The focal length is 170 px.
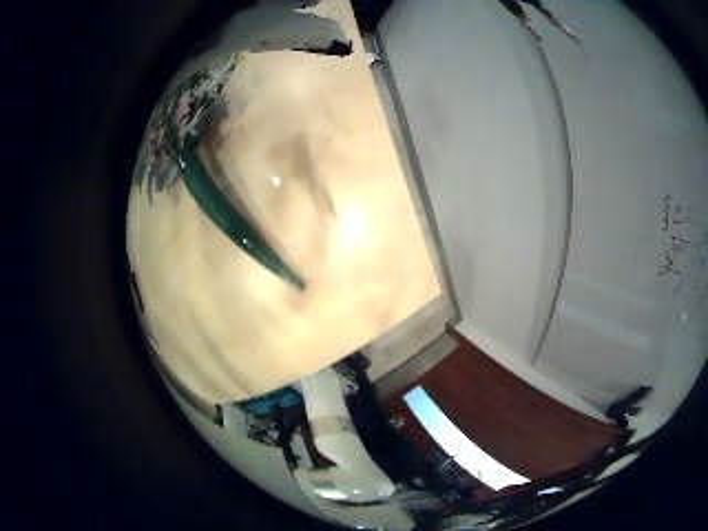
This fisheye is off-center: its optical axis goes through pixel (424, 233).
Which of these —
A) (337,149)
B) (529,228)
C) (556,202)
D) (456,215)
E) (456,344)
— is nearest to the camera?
(337,149)

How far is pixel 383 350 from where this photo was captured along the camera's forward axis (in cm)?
114.4

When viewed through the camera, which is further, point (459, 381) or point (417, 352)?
point (417, 352)

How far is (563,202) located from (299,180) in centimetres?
65.7

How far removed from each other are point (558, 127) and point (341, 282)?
0.645 m

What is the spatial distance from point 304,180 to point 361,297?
0.206m

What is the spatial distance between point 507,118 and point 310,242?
638 mm

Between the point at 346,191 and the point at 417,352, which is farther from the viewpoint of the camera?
the point at 417,352

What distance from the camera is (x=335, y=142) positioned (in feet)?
0.652

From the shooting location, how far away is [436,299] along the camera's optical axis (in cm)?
135.0

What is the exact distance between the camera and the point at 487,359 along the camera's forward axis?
3.450ft

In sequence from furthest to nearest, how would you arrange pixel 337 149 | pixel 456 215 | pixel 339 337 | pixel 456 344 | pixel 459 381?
1. pixel 456 344
2. pixel 459 381
3. pixel 456 215
4. pixel 339 337
5. pixel 337 149

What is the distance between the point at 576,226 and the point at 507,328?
877mm

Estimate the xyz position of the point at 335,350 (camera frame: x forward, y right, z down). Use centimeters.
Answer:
(25.0, -17.0, 22.3)

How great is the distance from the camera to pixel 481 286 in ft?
3.338

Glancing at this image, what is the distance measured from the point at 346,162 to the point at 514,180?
0.559 meters

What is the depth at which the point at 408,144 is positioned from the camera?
36.94 inches

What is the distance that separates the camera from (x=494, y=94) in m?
0.428

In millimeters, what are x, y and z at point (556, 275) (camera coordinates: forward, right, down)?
(541, 528, 167)

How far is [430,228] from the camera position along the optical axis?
1.169 meters

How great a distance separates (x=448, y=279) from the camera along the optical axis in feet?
4.353

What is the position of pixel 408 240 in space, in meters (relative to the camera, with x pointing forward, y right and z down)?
(0.295, -0.029, 0.011)

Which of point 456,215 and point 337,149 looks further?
point 456,215
